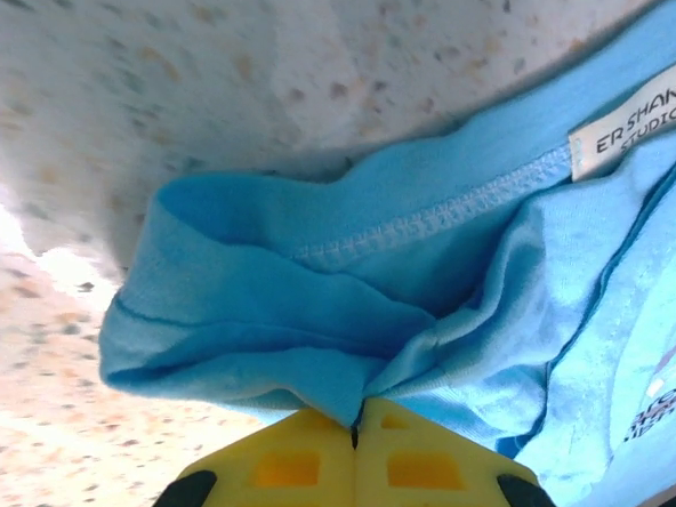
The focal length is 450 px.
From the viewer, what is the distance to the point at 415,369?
0.323 feet

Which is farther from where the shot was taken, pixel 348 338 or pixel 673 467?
pixel 673 467

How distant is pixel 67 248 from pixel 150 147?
0.85 inches

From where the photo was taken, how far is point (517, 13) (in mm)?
73

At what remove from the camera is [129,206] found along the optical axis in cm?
7.0

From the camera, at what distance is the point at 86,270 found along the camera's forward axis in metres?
0.07

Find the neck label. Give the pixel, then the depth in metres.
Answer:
(646, 118), 0.097 metres

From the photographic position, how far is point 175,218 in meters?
0.07

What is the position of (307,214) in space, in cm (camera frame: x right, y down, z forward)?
(-0.5, -0.7, 7.9)

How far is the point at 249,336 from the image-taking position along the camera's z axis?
84 mm

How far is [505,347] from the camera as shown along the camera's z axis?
4.19 inches

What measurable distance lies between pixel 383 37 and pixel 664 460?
0.48 m

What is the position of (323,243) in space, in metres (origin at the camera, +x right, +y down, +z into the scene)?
(-0.003, -0.002, 0.082)

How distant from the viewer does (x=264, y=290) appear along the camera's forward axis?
0.08 meters

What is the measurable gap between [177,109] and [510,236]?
0.233 feet

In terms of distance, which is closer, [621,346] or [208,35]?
[208,35]

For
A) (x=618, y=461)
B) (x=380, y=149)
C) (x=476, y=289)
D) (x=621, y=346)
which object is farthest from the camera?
(x=618, y=461)

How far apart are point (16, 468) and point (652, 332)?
187 millimetres
